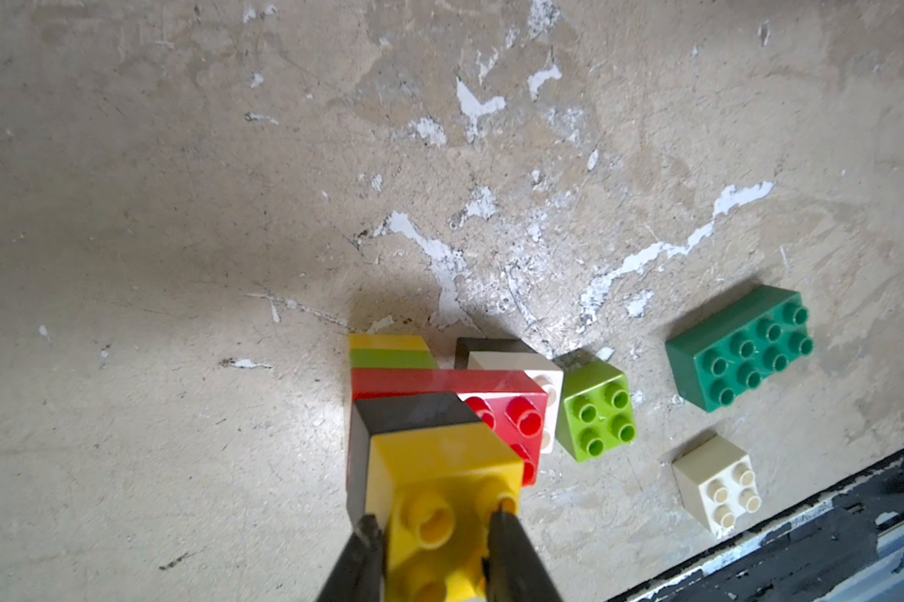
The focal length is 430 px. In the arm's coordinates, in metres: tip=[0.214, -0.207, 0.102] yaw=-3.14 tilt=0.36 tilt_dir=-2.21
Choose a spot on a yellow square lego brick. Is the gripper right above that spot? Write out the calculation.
Yellow square lego brick: pixel (443, 475)
Where the gripper would land: (442, 539)
Error right in the image ≈ -0.001 m
Error up in the image ≈ 0.016 m
Image right, in the arm's axes = (cos(yaw), sin(yaw)) = (cos(-3.14), sin(-3.14)) = (-1.000, -0.002)
Image up, in the arm's axes = (-sin(yaw), cos(yaw)) = (0.002, -1.000)
Move = error right · image right + error up · image up = -0.001 · (-1.000, -0.002) + 0.016 · (0.002, -1.000) = (0.001, -0.016) m
Target = tip + move = (0.214, -0.207) + (0.001, -0.016) = (0.215, -0.223) m
Distance to move = √(0.001² + (-0.016)²) = 0.016 m
Lined up (within 0.02 m)? 0.016 < 0.02, so yes
